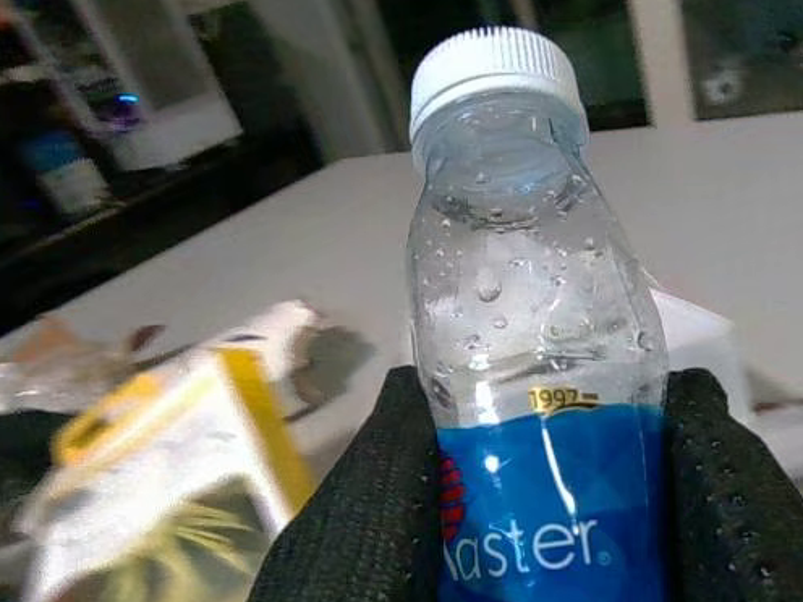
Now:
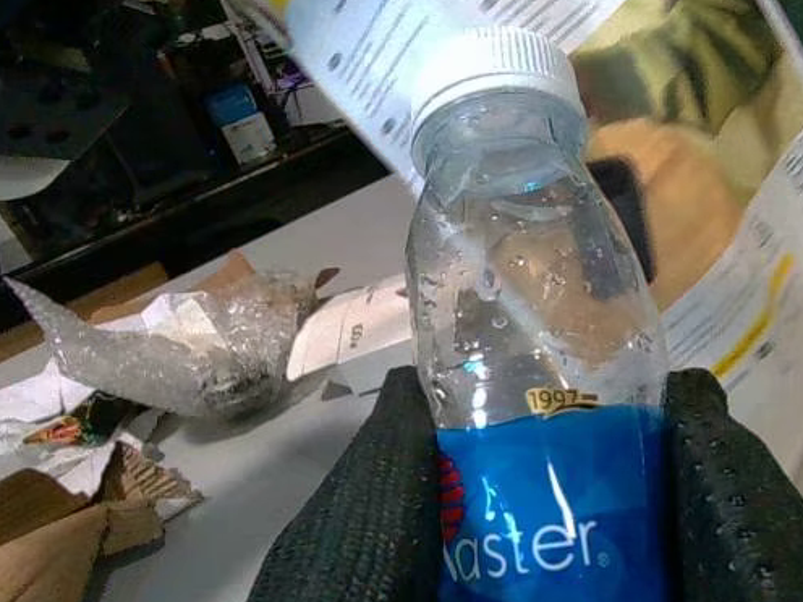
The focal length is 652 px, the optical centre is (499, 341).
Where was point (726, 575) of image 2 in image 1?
on the gripper
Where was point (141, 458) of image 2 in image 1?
out of view
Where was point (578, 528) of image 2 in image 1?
moved
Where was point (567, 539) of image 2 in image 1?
moved
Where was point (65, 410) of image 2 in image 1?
out of view
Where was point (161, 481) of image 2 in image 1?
out of view
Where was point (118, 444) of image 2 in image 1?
out of view
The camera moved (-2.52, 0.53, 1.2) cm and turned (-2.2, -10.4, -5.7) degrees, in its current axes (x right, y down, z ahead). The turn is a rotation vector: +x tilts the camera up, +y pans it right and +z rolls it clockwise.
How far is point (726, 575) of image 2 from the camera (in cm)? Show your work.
In image 1: it moves with the camera, so can't triangulate
Depth ≈ 6.3 cm
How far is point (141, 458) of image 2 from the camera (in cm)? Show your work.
In image 1: out of view, so can't triangulate
Depth ≈ 30.7 cm
